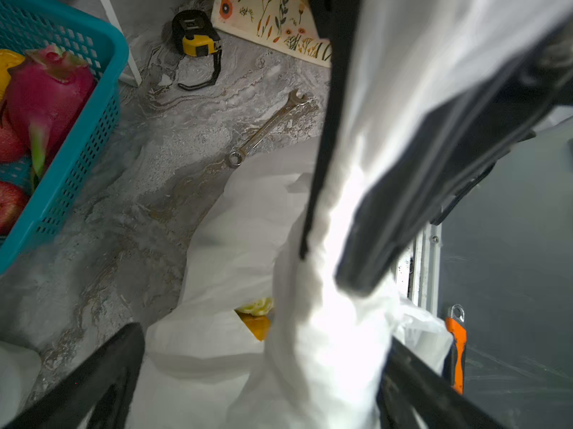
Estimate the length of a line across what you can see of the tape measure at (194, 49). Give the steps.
Physical size ≈ 6.5 cm
Endpoints: (179, 51), (221, 47)
Size in the image = √((221 − 179)² + (51 − 47)²) = 42 px
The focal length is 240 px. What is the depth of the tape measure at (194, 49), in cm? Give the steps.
Depth = focal length × physical size ÷ size in the image = 240 × 6.5 ÷ 42 = 37.1 cm
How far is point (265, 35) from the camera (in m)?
0.41
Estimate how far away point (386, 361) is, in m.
0.08
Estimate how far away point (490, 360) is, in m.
0.35
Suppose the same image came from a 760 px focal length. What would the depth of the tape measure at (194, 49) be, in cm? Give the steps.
Depth = focal length × physical size ÷ size in the image = 760 × 6.5 ÷ 42 = 117.6 cm
